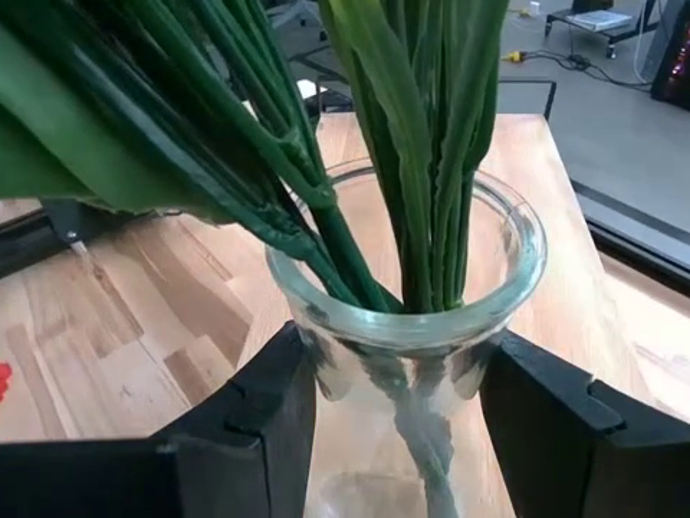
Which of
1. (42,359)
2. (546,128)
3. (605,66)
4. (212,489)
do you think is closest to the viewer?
(212,489)

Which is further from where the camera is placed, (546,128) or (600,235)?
(600,235)

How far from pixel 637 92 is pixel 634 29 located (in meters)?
0.675

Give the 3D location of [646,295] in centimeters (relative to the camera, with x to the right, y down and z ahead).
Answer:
(29.0, 3.5, 43.5)

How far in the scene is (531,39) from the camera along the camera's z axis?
314.7 cm

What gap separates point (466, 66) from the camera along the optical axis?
0.233 feet

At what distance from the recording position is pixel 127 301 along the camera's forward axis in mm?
477

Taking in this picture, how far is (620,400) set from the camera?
0.066 metres

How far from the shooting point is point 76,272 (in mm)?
515

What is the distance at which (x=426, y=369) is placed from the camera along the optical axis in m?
0.078

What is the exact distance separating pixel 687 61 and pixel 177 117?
2975 millimetres

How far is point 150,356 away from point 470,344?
407 mm

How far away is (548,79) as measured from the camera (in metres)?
2.627

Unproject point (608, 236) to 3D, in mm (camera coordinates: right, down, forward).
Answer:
(276, -23, 475)

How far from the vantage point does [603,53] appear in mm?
2880

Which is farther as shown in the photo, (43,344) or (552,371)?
(43,344)

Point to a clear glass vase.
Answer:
(411, 334)
